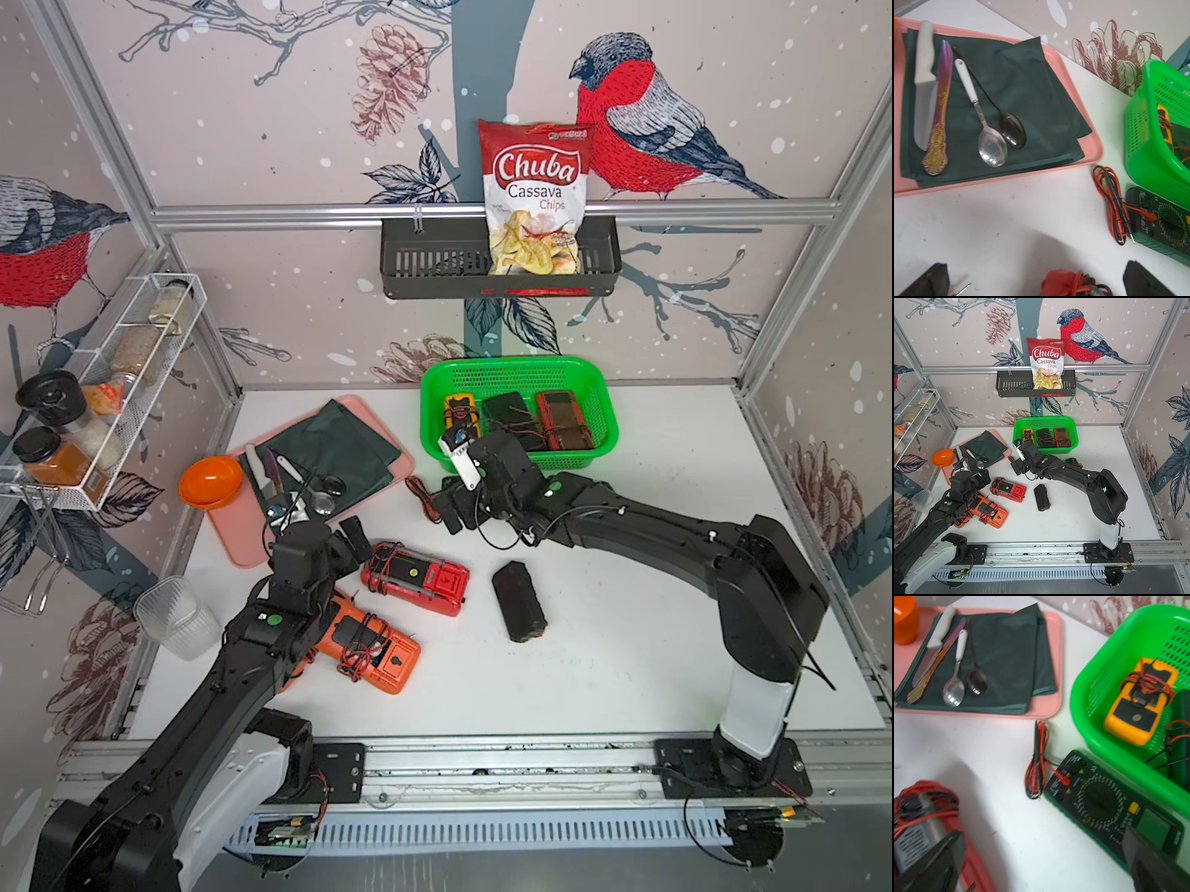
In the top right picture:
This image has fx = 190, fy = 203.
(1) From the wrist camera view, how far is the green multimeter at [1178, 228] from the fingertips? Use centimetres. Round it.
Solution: I'd put it at 29 centimetres.
